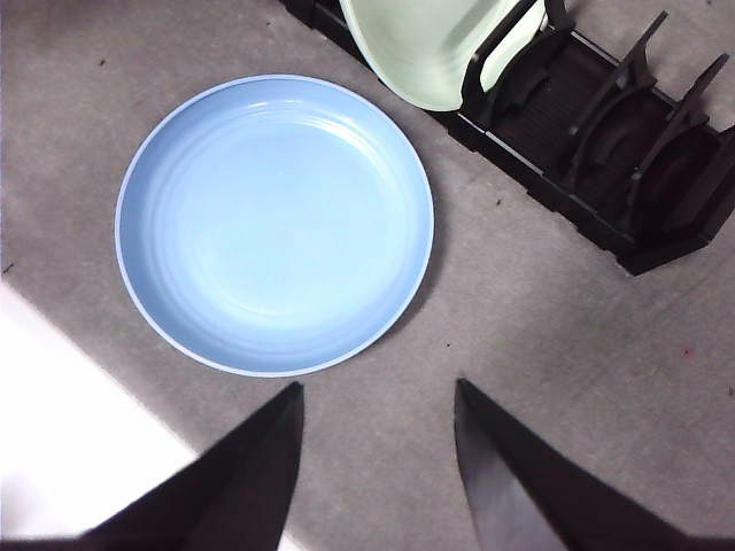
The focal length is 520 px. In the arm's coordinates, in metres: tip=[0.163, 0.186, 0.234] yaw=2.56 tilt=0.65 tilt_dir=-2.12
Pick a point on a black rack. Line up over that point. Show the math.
Black rack: at (616, 155)
Spot straight below the gripper: (383, 412)
Error right in the image ≈ 0.162 m
Error up in the image ≈ 0.176 m
Image right, in the arm's axes = (cos(yaw), sin(yaw)) = (cos(2.56), sin(2.56)) = (-0.836, 0.549)
Image up, in the arm's axes = (-sin(yaw), cos(yaw)) = (-0.549, -0.836)
Move = error right × image right + error up × image up = 0.162 × (-0.836, 0.549) + 0.176 × (-0.549, -0.836) = (-0.232, -0.058) m
Goal = tip + move = (0.163, 0.186) + (-0.232, -0.058) = (-0.069, 0.128) m
Length of the move = √((-0.232)² + (-0.058)²) = 0.239 m
Lined up already (within 0.02 m)? 0.239 ≥ 0.02, so no
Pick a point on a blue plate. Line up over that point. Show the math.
Blue plate: at (273, 218)
Spot straight below the gripper: (383, 412)
Error right in the image ≈ -0.075 m
Error up in the image ≈ 0.128 m
Image right, in the arm's axes = (cos(yaw), sin(yaw)) = (cos(2.56), sin(2.56)) = (-0.836, 0.549)
Image up, in the arm's axes = (-sin(yaw), cos(yaw)) = (-0.549, -0.836)
Move = error right × image right + error up × image up = -0.075 × (-0.836, 0.549) + 0.128 × (-0.549, -0.836) = (-0.008, -0.148) m
Goal = tip + move = (0.163, 0.186) + (-0.008, -0.148) = (0.155, 0.038) m
Length of the move = √((-0.008)² + (-0.148)²) = 0.148 m
Lined up already (within 0.02 m)? 0.148 ≥ 0.02, so no
